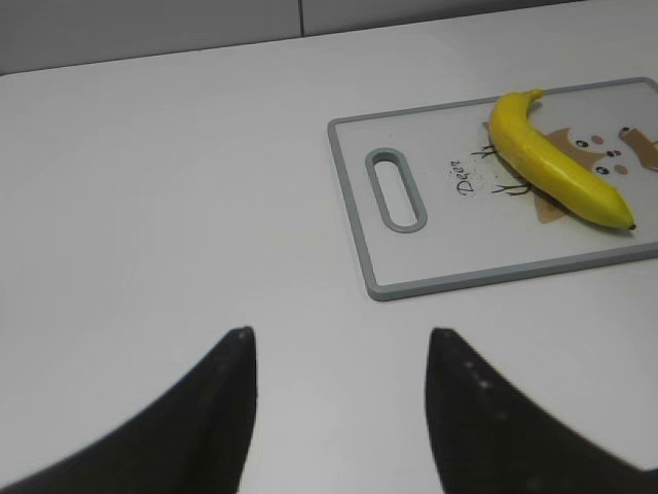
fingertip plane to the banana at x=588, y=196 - 11.5 in.
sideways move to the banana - 8.0 in to the right.
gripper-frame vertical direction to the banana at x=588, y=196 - Down.
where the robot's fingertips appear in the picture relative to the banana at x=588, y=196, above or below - Below.
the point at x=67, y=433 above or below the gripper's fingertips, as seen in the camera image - Below.
